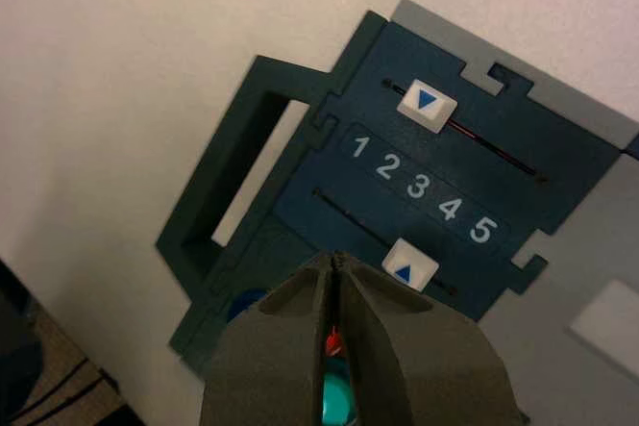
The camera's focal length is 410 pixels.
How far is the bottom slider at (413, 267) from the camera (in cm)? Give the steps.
Real size ≈ 1.9 cm
Edge pixels: (389, 251), (430, 279)
Apparent size = √((430 - 389)² + (279 - 251)²) = 50 px
Depth = focal length · real size / apparent size = 410 · 1.9 / 50 = 15.6 cm
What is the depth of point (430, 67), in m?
0.161
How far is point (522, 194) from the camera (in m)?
0.152
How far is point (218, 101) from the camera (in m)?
0.300
